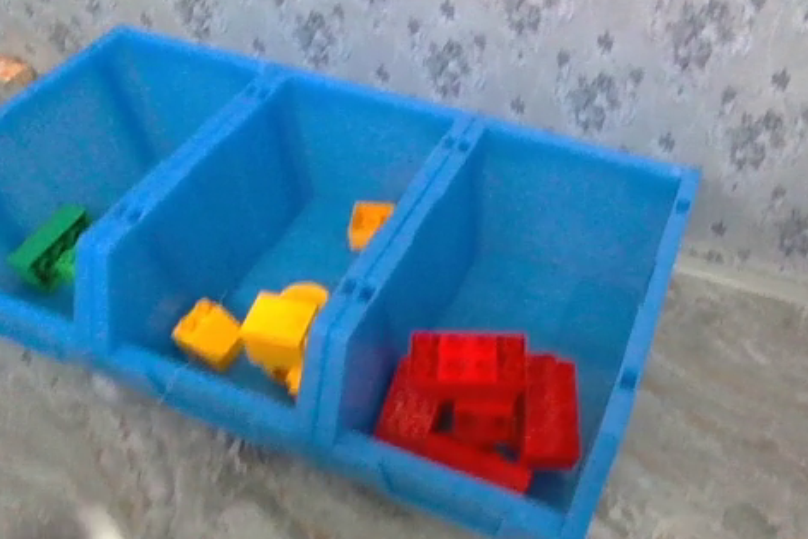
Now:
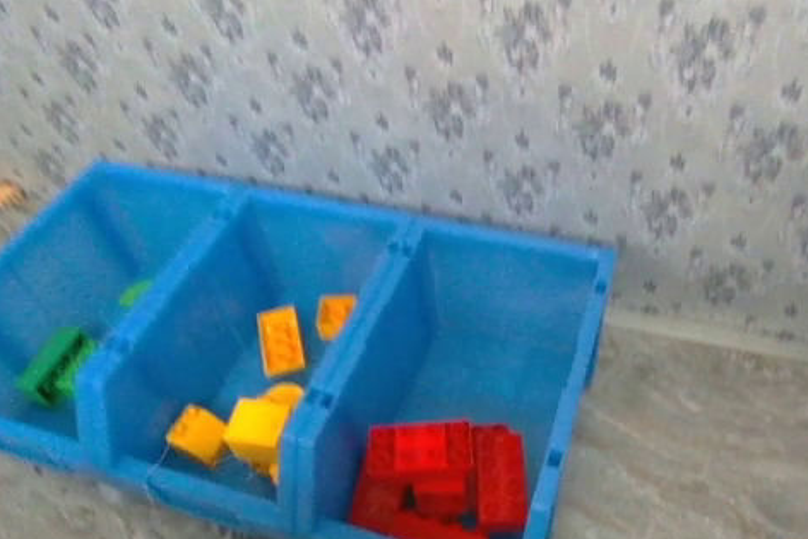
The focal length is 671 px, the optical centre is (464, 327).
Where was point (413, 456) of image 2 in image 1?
[459, 366]
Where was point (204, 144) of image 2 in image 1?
[242, 25]
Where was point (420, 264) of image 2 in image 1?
[475, 167]
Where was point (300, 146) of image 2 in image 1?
[350, 33]
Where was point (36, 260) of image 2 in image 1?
[44, 125]
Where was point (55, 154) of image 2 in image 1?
[74, 28]
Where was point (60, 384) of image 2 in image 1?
[58, 266]
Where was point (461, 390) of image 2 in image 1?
[505, 317]
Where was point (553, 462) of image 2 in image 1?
[627, 385]
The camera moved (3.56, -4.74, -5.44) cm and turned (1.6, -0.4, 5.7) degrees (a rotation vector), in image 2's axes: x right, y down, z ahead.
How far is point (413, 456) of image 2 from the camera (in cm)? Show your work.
Same point in image 1: (459, 366)
Lens distortion: small
With the camera's turn undone = (459, 366) rotated by (-1.6, 0.4, -5.7) degrees = (469, 385)
Parallax in y = 385 - 456 = -71 px
Pixels from centre = 385 - 327 = 58 px
Depth = (focal length · move down - pixels from centre · move ahead) / parallax = (671 · (-4.74) - 58 · (-5.44)) / (-71) = (-3180.54 - (-315.52)) / (-71) = -2865.02 / (-71) = 40.4 cm
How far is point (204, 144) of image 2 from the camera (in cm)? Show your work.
Same point in image 1: (242, 25)
Lens distortion: small
With the camera's turn undone = (242, 25) rotated by (-1.6, 0.4, -5.7) degrees = (222, 71)
Parallax in y = 71 - 144 = -73 px
Pixels from centre = 71 - 327 = -256 px
Depth = (focal length · move down - pixels from centre · move ahead) / parallax = (671 · (-4.74) - (-256) · (-5.44)) / (-73) = (-3180.54 - 1392.64) / (-73) = -4573.18 / (-73) = 62.6 cm
